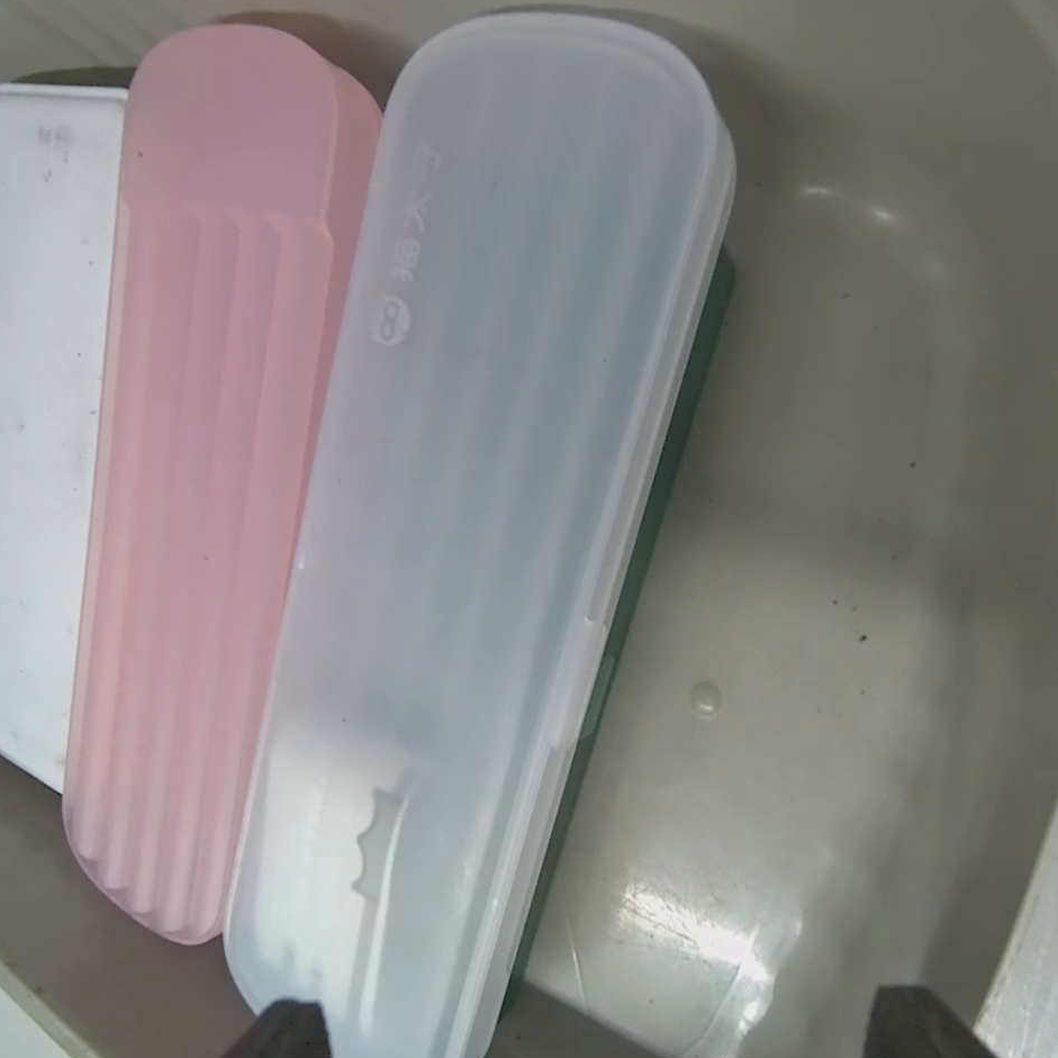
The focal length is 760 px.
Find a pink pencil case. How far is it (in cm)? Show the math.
Position in the image: (250, 121)
Opposite edges: (105, 892), (269, 28)
Span in pixels = sqrt((269 - 105)^2 + (892 - 28)^2) = 879 px
Physical span ≈ 21.5 cm
Depth = focal length * physical span / span in pixels = 760 * 21.5 / 879 = 18.6 cm
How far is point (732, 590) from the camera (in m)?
0.17
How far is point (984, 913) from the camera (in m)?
0.10
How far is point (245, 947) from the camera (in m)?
0.19
